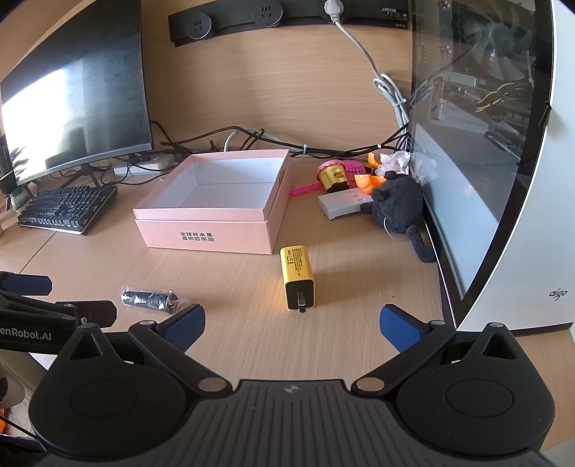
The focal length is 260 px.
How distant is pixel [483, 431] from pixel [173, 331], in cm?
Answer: approximately 10.4 centimeters
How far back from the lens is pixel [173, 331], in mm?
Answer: approximately 94 millimeters
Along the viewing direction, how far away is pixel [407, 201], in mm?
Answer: approximately 325 millimeters
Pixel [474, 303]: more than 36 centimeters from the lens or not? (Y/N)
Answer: N
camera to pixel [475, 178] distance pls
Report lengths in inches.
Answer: approximately 8.0 inches
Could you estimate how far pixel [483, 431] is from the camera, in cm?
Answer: approximately 3.3 centimeters
